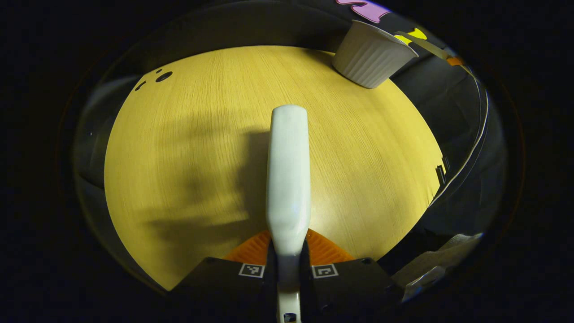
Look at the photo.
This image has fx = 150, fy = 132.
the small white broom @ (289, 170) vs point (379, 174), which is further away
Point (379, 174).
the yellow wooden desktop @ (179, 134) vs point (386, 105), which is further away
Point (386, 105).
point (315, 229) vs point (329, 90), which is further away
Point (329, 90).
